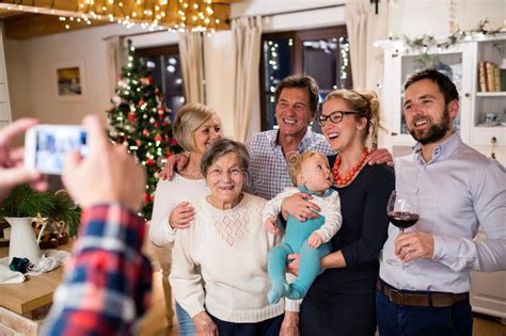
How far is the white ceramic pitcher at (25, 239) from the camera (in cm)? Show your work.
Edges: (30, 217), (30, 262)
True size: about 24.0 cm
Size in pixels = 262 - 217 = 45 px
Focal length: about 440 px
Distance = focal length * true size / size in pixels = 440 * 24.0 / 45 = 234.7 cm
